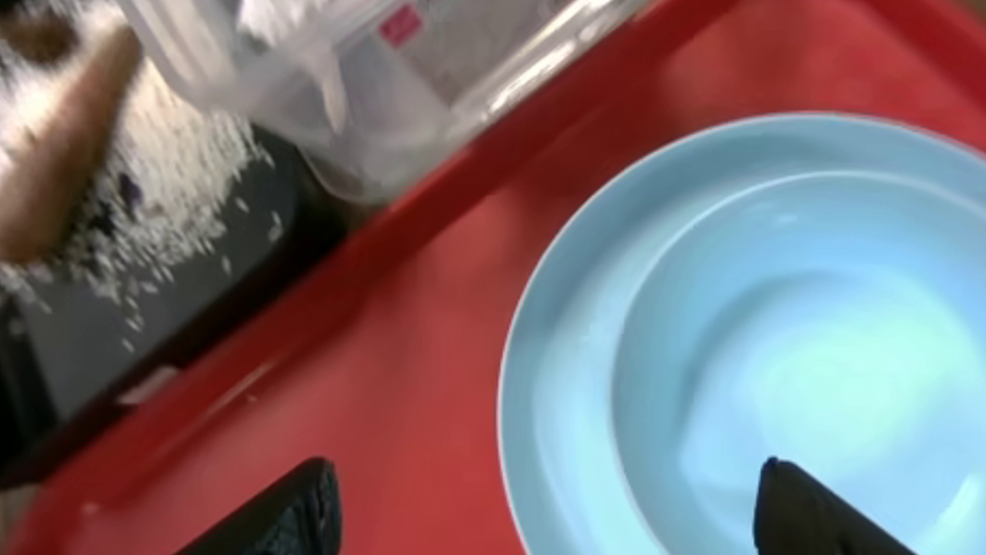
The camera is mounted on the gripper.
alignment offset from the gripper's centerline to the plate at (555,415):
right by 0.002 metres, down by 0.082 metres
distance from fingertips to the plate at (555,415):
0.145 metres
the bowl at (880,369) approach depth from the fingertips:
0.109 metres
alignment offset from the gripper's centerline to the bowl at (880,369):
right by 0.102 metres, down by 0.056 metres
